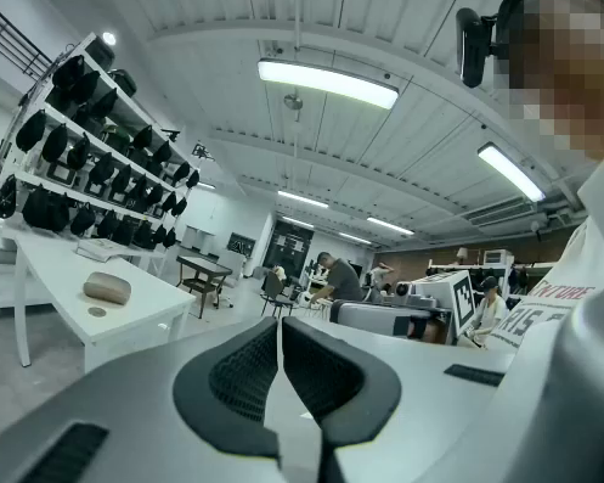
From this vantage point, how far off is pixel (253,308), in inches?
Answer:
It's 126.2 in away.
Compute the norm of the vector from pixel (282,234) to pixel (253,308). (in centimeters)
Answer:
Around 214.2 cm.
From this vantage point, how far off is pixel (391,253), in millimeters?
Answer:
That's 4962 mm.
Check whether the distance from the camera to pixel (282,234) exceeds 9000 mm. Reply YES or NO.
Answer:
NO
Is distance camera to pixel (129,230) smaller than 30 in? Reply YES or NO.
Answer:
NO
